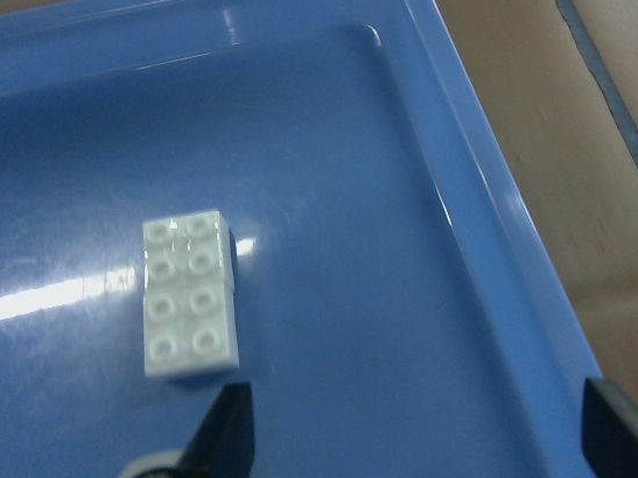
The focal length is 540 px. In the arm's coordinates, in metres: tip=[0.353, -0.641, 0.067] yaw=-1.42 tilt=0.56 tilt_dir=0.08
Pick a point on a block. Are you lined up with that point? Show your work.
Block: at (189, 279)
Where the gripper would land: (398, 416)
Error right in the image ≈ -0.084 m
Error up in the image ≈ 0.050 m
Image right, in the arm's axes = (cos(yaw), sin(yaw)) = (cos(-1.42), sin(-1.42)) = (0.150, -0.989)
Image up, in the arm's axes = (-sin(yaw), cos(yaw)) = (0.989, 0.150)
Move = error right × image right + error up × image up = -0.084 × (0.150, -0.989) + 0.050 × (0.989, 0.150) = (0.037, 0.091) m
Goal = tip + move = (0.353, -0.641) + (0.037, 0.091) = (0.390, -0.550) m
Length of the move = √(0.037² + 0.091²) = 0.098 m
Lined up (within 0.02 m)? 0.098 ≥ 0.02, so no
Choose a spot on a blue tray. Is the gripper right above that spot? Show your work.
Blue tray: at (291, 96)
Where the gripper would land: (398, 416)
Error right in the image ≈ -0.052 m
Error up in the image ≈ 0.155 m
Image right, in the arm's axes = (cos(yaw), sin(yaw)) = (cos(-1.42), sin(-1.42)) = (0.150, -0.989)
Image up, in the arm's axes = (-sin(yaw), cos(yaw)) = (0.989, 0.150)
Move = error right × image right + error up × image up = -0.052 × (0.150, -0.989) + 0.155 × (0.989, 0.150) = (0.145, 0.075) m
Goal = tip + move = (0.353, -0.641) + (0.145, 0.075) = (0.498, -0.566) m
Length of the move = √(0.145² + 0.075²) = 0.163 m
Lined up (within 0.02 m)? 0.163 ≥ 0.02, so no
